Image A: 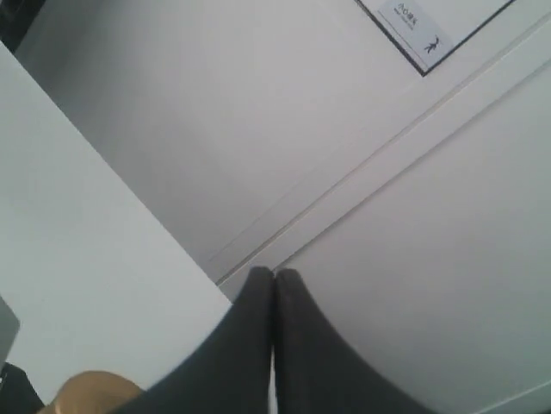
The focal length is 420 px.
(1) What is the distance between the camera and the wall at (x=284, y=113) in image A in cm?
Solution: 89.5 cm
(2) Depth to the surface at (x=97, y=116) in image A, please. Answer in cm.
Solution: 105.0 cm
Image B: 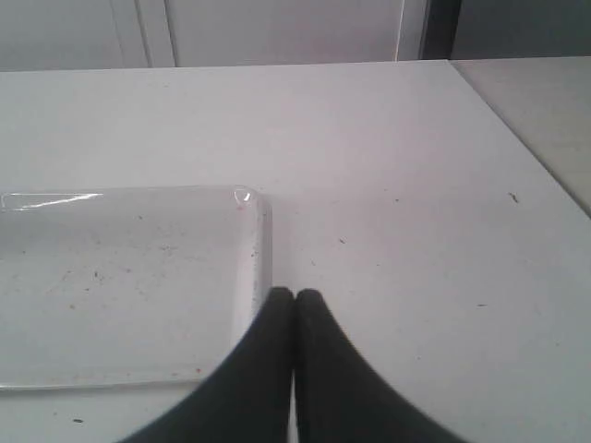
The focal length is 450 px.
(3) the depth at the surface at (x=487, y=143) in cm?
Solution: 49.3 cm
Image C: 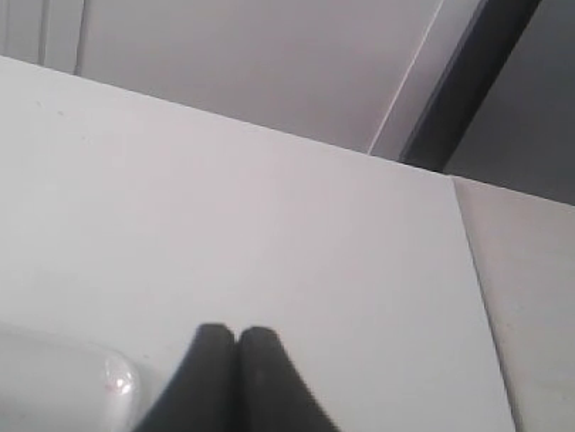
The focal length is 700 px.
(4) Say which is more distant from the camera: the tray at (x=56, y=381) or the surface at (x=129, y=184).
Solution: the surface at (x=129, y=184)
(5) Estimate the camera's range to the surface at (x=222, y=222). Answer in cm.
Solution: 62.1 cm
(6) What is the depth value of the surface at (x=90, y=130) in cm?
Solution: 66.9 cm
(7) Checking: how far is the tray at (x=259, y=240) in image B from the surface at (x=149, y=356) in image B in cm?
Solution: 12.1 cm
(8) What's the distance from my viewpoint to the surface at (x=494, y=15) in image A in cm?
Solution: 73.2 cm
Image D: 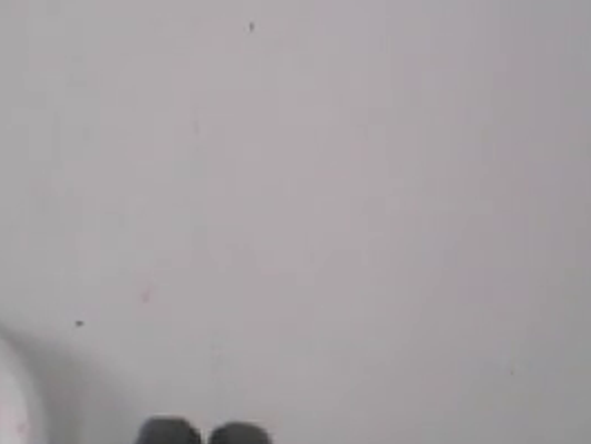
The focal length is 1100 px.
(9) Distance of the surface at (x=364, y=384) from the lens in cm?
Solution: 29.7 cm
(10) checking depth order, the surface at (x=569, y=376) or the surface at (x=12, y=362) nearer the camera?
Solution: the surface at (x=12, y=362)
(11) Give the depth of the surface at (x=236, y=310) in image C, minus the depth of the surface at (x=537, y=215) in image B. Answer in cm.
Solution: 15.6 cm
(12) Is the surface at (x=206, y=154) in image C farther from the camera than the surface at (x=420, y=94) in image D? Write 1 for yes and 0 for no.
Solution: 1
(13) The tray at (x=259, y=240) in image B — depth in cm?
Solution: 36.9 cm
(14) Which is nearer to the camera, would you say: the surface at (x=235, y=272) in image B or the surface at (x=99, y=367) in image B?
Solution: the surface at (x=99, y=367) in image B
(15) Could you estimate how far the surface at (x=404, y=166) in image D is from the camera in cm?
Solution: 31.0 cm
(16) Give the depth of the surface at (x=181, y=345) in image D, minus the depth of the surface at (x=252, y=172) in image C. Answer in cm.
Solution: -40.4 cm
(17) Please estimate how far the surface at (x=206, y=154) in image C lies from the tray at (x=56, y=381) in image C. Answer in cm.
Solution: 29.8 cm
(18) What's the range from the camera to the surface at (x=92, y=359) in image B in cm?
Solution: 29.0 cm
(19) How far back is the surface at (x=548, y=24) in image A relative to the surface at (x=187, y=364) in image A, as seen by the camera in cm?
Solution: 63.3 cm
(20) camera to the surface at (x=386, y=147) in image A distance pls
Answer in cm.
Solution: 85.4 cm
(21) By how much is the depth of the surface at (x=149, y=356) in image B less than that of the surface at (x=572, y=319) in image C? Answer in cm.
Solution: 36.6 cm
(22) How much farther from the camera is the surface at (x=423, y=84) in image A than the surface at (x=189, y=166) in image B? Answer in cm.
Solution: 32.1 cm
